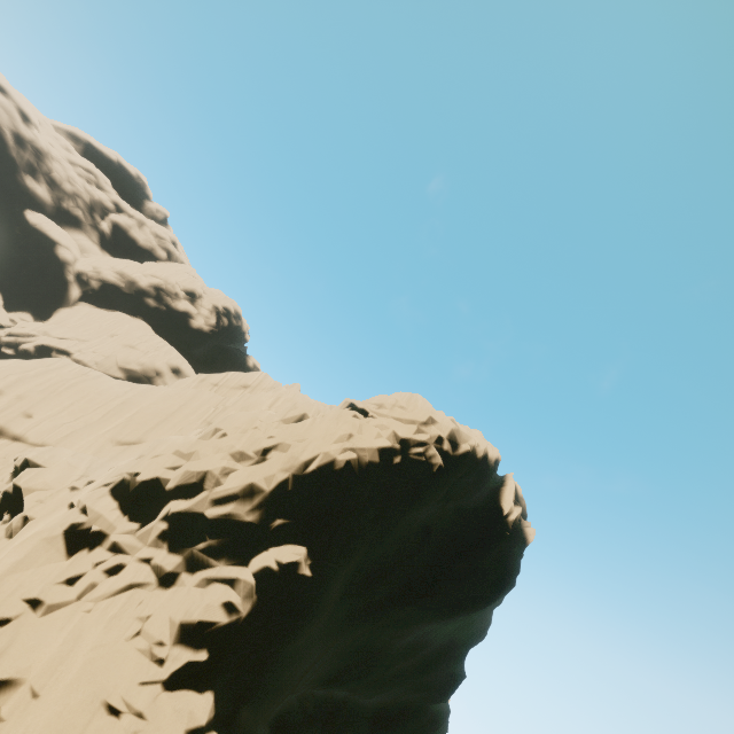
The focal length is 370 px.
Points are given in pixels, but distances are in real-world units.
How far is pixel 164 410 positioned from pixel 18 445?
8.88m

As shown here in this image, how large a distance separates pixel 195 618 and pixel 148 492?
249 inches

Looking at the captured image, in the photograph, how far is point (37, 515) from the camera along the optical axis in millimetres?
15961

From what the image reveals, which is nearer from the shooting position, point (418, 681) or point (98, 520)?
point (98, 520)

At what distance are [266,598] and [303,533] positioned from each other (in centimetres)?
254

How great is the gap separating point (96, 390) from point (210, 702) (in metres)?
24.6

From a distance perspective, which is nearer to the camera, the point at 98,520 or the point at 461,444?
the point at 98,520

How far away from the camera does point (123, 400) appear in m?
28.8

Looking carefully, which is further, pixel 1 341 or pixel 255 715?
pixel 1 341

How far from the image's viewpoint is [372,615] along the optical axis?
17.6m

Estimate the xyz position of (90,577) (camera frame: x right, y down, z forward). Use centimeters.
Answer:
(-1098, 835, 1455)

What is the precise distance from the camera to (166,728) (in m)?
11.0

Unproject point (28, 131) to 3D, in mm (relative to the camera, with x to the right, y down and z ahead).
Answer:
(-72028, -50091, 78000)

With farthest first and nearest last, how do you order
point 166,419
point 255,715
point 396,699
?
point 166,419, point 396,699, point 255,715

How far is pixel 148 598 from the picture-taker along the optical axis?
1396cm

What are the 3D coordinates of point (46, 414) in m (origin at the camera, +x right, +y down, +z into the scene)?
(-21.36, 3.17, 24.45)

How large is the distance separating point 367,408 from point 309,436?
12.4 ft

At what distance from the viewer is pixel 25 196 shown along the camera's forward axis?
75.8 m

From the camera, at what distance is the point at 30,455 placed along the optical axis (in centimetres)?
1852

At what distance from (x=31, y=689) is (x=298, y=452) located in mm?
10540

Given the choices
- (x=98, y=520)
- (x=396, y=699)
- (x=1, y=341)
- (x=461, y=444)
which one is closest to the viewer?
(x=98, y=520)

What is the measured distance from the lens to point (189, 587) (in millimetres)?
14148

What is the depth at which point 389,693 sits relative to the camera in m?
21.1
